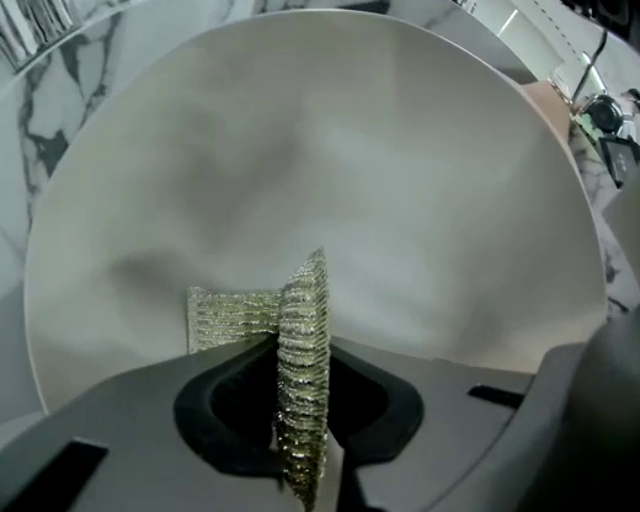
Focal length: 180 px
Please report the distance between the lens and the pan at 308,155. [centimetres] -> About 12.0 centimetres from the camera.
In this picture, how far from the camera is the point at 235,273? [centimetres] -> It's about 11.3 centimetres away.
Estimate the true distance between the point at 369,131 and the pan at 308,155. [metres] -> I get 0.053 metres.
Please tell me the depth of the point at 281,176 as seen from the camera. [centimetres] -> I'd say 11.7 centimetres.
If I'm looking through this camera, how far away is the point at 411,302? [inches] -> Maybe 5.2 inches.
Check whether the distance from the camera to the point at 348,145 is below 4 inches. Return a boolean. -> false
